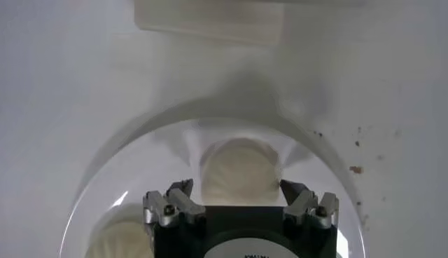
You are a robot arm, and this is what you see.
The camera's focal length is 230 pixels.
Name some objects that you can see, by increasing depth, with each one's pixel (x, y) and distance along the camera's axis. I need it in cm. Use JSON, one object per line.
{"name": "white plate", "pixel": [163, 156], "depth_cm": 23.9}
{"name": "brown crumb", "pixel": [357, 170], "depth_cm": 26.3}

